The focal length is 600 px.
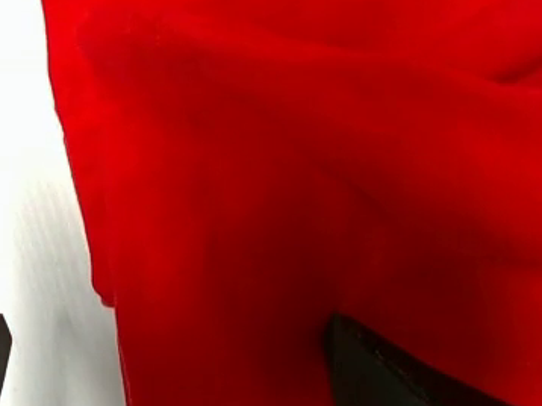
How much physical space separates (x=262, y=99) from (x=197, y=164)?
2.2cm

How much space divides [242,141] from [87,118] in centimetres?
4.3

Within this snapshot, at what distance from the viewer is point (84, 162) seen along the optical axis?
15.7cm

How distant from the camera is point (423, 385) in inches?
3.87

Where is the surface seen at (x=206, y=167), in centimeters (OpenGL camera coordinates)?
(-1.6, 0.9, -14.8)

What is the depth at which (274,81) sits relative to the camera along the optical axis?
13.9 cm

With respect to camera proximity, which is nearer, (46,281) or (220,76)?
(220,76)

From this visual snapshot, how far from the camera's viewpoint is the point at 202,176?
148mm

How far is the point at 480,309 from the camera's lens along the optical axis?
0.141 m

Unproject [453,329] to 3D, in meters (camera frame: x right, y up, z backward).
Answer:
(0.042, -0.030, -0.143)

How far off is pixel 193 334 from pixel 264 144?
5.1 centimetres

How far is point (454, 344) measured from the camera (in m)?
0.142

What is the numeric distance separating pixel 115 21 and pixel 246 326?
83 millimetres

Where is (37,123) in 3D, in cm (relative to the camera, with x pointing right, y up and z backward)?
(-6.8, 2.3, -16.8)

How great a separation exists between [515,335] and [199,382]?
0.251 ft

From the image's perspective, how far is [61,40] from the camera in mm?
153

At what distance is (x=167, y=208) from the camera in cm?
14.9

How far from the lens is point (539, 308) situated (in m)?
0.137

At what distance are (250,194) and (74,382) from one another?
3.27 inches

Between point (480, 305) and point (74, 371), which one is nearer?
point (480, 305)
